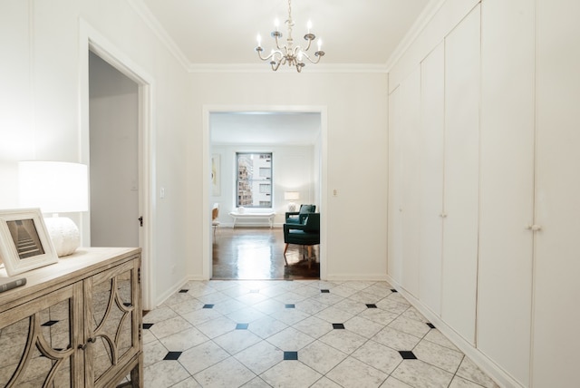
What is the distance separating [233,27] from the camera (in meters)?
2.75

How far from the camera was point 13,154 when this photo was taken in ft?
4.33

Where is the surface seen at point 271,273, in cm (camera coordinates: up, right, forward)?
(-118, -28, 392)

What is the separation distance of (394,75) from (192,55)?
2.56 m

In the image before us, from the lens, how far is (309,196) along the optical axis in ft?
29.6

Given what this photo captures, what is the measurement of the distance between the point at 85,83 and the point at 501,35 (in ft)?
8.92

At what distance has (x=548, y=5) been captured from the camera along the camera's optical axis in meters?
1.36

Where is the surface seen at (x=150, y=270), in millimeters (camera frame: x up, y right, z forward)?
(-773, -1404, 2662)

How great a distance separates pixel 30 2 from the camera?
1399mm

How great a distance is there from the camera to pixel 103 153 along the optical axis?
2.84 metres

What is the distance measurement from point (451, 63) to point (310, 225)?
2.96m

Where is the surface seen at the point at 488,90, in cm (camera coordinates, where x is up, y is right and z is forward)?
(70, 133, 177)

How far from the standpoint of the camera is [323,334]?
7.30ft

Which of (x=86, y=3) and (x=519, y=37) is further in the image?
(x=86, y=3)

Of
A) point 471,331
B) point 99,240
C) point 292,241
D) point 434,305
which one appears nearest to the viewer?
point 471,331

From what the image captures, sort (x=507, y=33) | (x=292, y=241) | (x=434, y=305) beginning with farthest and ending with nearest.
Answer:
(x=292, y=241), (x=434, y=305), (x=507, y=33)

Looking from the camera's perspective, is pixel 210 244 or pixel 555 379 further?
pixel 210 244

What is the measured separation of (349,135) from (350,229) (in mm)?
1281

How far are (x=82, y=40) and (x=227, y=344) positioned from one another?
2.40 m

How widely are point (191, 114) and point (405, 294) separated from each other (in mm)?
3486

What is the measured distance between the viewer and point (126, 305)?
4.48 feet

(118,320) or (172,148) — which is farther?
(172,148)

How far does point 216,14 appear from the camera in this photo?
2.55 metres
